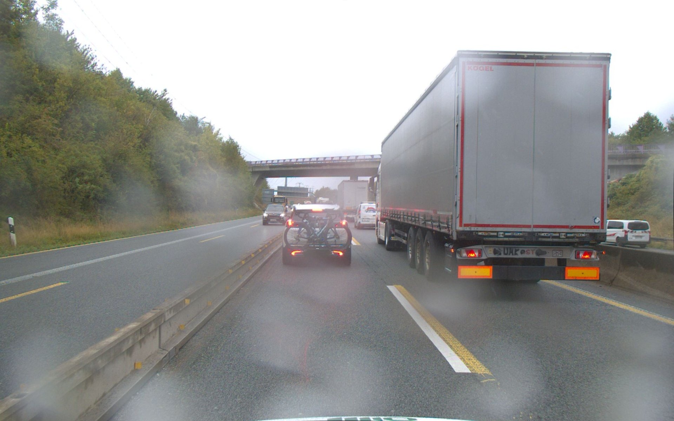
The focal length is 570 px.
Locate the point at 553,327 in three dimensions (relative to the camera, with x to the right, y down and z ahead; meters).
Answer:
(2.72, 1.49, 7.34)

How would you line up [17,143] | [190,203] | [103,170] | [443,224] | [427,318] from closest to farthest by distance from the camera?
[427,318] → [443,224] → [17,143] → [103,170] → [190,203]

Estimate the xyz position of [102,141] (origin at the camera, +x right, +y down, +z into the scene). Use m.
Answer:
(-16.99, -4.46, 40.13)

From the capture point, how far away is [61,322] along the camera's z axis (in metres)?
7.26

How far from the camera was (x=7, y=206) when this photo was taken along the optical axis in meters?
24.1

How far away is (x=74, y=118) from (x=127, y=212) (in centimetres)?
643

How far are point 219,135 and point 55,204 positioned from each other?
51.7 meters

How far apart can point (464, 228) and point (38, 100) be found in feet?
99.4

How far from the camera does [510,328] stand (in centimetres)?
732

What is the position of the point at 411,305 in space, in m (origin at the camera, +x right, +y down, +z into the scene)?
(1.09, 1.48, 8.98)

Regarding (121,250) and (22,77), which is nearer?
(121,250)

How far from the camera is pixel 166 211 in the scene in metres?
46.2

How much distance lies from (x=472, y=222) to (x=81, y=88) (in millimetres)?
36183

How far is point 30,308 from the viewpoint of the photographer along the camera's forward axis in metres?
8.27

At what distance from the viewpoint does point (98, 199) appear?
3406cm

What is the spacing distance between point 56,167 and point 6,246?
10.2 metres

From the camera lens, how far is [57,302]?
28.9 feet

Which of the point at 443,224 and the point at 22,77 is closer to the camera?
the point at 443,224

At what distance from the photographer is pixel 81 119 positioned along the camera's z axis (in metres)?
37.5

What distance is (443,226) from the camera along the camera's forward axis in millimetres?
9234

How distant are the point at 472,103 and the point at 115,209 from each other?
30.4 metres

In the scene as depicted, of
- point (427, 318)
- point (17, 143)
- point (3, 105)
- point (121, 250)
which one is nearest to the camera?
point (427, 318)
